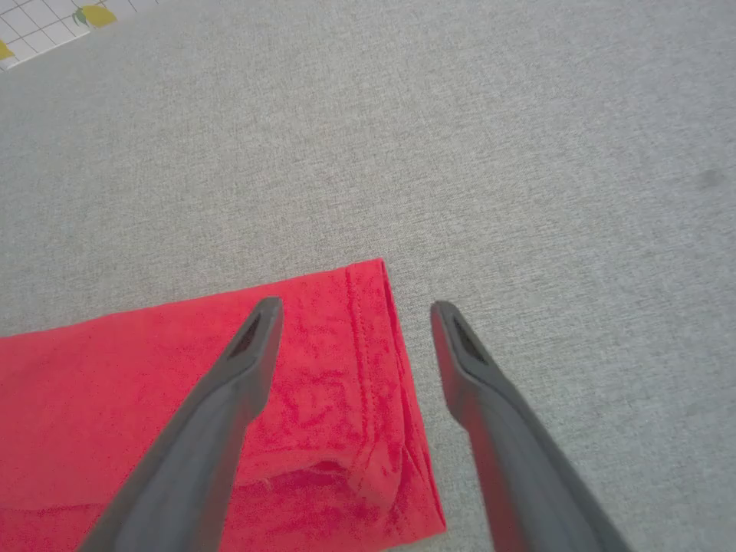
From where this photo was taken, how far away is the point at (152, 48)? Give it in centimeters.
approx. 28.3cm
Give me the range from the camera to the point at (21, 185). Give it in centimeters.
approx. 24.1cm
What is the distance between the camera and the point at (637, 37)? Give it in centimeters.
approx. 22.1cm
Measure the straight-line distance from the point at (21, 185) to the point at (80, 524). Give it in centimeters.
approx. 22.3cm
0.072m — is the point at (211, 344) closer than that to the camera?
no
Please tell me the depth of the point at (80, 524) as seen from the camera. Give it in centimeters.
approx. 15.9cm
